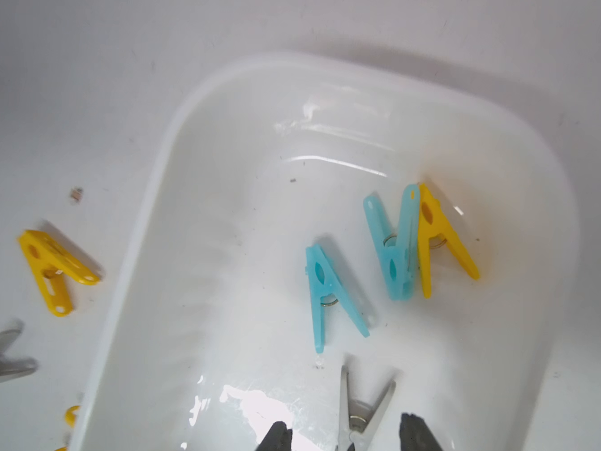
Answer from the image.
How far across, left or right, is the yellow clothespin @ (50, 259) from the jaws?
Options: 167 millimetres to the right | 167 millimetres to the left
167 millimetres to the left
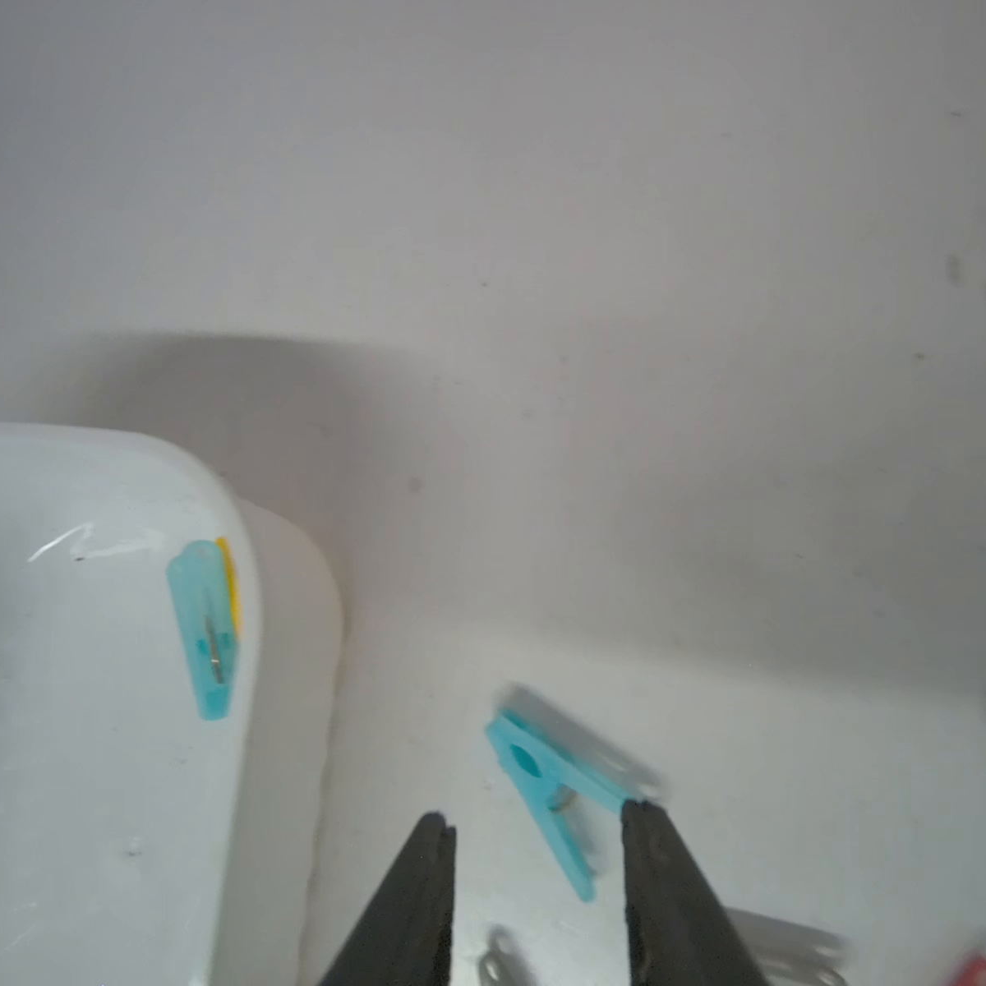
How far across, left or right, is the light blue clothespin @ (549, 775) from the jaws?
16 millimetres to the right
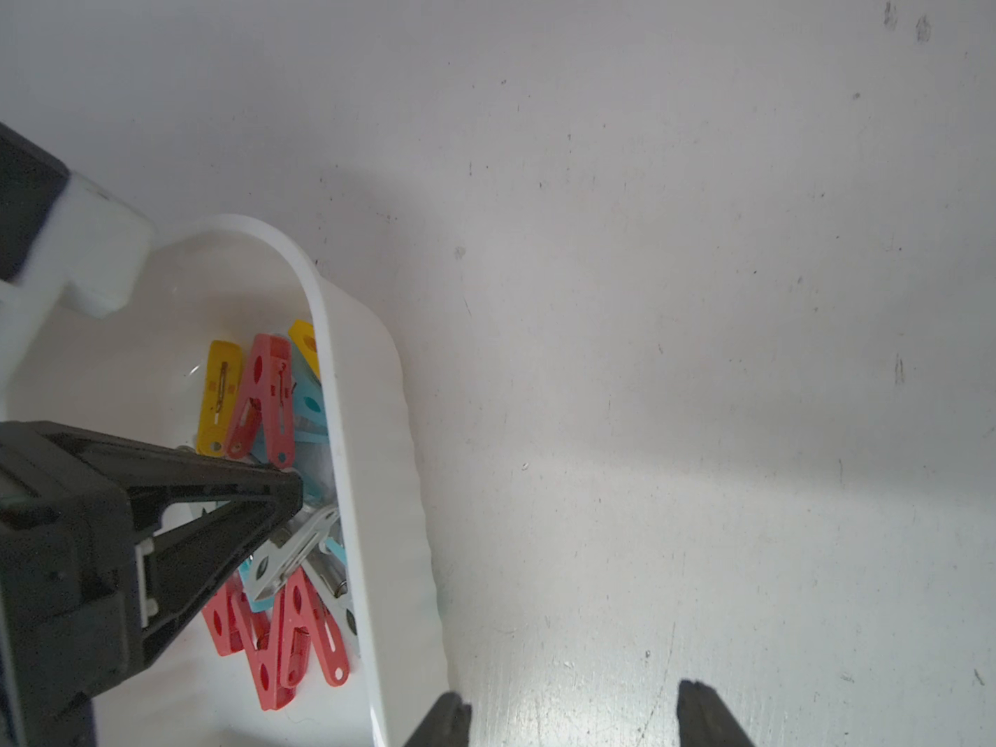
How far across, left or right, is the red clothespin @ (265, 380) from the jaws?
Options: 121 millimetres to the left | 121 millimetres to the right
121 millimetres to the left
